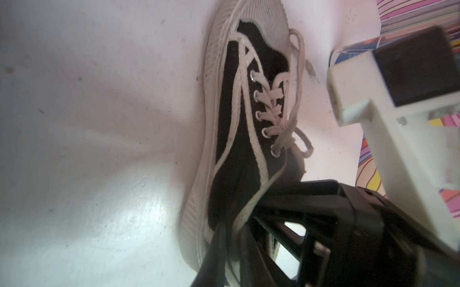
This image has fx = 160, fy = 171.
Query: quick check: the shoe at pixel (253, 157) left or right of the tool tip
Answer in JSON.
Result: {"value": "right"}
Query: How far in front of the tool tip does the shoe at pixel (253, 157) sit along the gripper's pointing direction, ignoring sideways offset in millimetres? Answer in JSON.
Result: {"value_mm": 31}
